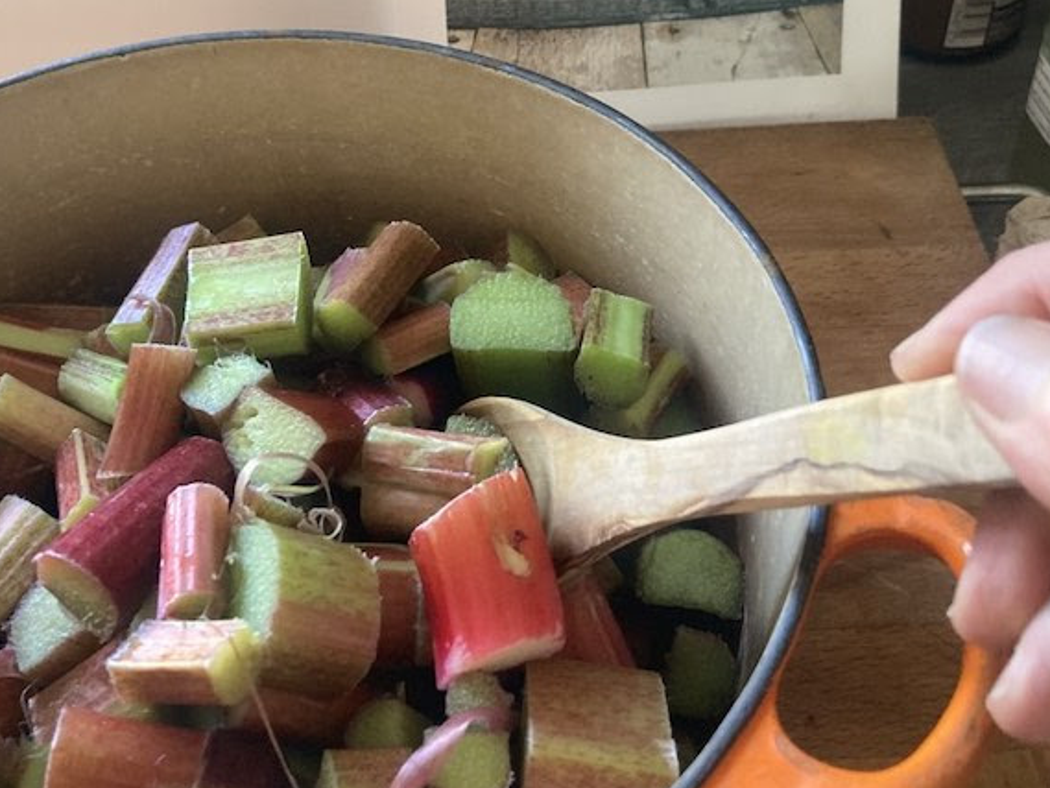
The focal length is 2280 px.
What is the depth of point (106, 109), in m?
0.693
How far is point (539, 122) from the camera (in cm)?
67.7
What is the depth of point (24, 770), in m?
0.608
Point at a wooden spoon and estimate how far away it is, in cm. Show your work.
Position in the image: (742, 462)
Edge pixels: (532, 484), (986, 440)
Size in pixels = √((986 − 532)² + (484 − 440)²) = 456 px
Actual size ≈ 11.2 cm
Distance = focal length × actual size / size in pixels = 2280 × 11.2 / 456 = 56.0 cm
